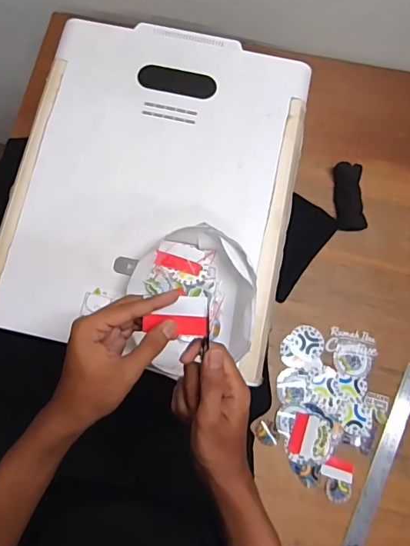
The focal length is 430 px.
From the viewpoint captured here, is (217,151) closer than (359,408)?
Yes

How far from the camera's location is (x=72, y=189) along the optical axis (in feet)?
2.031

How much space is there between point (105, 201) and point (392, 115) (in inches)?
23.87

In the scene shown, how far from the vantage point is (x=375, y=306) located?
2.654 feet

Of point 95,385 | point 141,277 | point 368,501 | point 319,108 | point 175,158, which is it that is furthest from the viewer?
point 319,108

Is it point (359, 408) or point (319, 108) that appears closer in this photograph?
point (359, 408)

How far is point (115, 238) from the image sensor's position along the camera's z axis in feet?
2.033

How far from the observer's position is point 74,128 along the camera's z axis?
63.0 cm

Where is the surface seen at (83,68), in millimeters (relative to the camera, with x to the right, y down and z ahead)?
(-192, -322, 648)

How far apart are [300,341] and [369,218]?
261 mm

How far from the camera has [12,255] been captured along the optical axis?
1.922ft

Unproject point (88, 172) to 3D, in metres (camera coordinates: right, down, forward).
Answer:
(-0.177, -0.151, 0.626)

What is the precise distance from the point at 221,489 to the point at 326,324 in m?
0.445

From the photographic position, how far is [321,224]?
820 millimetres

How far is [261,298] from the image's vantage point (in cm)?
61.7

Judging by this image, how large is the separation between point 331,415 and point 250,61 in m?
0.586

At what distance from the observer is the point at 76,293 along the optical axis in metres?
0.591

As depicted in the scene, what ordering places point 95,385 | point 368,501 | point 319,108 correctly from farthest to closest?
point 319,108, point 368,501, point 95,385

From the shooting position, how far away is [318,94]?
885 millimetres

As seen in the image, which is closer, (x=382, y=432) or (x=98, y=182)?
(x=98, y=182)

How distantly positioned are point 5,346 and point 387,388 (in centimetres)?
64.8

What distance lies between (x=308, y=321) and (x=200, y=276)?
278mm

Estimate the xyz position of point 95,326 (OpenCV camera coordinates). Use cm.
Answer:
(-10.0, 4.8, 38.6)
